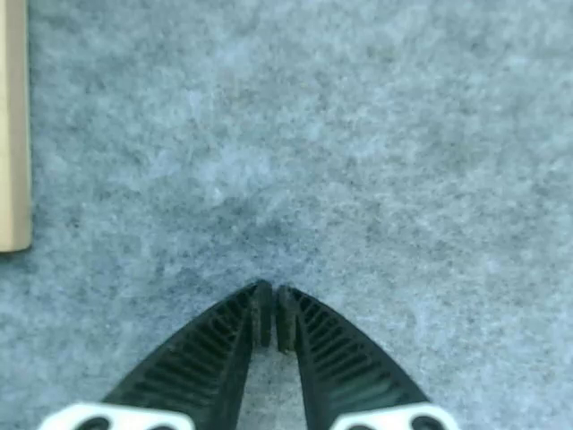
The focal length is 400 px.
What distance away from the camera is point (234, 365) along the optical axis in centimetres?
8.8

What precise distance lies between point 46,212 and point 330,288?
0.08 metres

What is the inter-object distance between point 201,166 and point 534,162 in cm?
9.3

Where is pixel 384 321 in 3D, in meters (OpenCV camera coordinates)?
(0.026, 0.031, 0.119)

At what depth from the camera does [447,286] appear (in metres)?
0.12

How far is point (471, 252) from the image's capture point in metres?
0.12

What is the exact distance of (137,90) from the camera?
0.11m

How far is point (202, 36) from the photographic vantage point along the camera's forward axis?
10.8cm

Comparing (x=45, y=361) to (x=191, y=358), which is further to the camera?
(x=45, y=361)

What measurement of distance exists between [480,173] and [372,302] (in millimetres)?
48

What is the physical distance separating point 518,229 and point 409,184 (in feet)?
0.11

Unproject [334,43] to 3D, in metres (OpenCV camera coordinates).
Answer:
(0.010, -0.046, 0.108)

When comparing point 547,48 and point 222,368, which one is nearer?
point 222,368

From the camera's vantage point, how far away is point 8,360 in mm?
118

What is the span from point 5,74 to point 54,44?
0.048 ft

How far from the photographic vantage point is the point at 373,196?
4.48 inches

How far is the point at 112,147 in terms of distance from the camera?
0.367ft

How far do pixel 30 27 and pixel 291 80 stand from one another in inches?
2.82

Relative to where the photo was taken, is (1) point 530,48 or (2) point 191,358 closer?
(2) point 191,358

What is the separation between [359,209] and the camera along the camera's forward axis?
114 mm

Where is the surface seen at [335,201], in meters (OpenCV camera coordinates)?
(0.011, -0.004, 0.114)
